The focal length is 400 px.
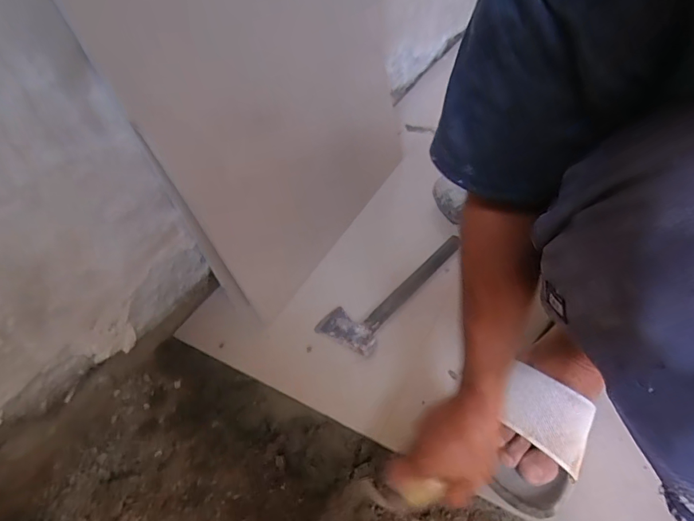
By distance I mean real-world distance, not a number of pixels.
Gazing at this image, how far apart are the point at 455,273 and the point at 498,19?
0.47 meters

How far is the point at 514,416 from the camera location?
0.45 meters

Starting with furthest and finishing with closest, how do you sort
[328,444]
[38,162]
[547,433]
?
[328,444] → [547,433] → [38,162]

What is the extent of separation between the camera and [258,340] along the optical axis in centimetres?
60.5

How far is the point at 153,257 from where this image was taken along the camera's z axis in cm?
52.2

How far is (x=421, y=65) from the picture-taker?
1.17 m

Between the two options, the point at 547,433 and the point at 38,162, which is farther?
the point at 547,433

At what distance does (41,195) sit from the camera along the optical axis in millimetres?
393

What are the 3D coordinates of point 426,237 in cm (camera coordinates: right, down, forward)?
(14.8, -4.2, 75.8)

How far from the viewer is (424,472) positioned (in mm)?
384

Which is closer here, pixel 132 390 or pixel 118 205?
pixel 118 205

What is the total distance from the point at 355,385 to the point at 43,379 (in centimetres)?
36.3

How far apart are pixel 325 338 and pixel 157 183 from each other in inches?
12.08

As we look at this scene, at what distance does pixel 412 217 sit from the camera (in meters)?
0.78

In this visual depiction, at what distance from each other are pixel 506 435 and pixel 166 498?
415 mm

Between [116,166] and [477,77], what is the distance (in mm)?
392

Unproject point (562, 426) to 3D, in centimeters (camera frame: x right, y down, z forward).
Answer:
(23.1, 17.7, 43.7)

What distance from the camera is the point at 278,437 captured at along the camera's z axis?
1.664 ft

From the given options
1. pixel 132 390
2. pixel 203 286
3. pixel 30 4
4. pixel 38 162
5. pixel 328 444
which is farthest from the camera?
pixel 203 286

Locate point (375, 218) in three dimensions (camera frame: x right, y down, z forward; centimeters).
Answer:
(5.5, -8.1, 77.4)

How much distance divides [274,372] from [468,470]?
28.3 cm

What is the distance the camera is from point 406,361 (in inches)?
21.54
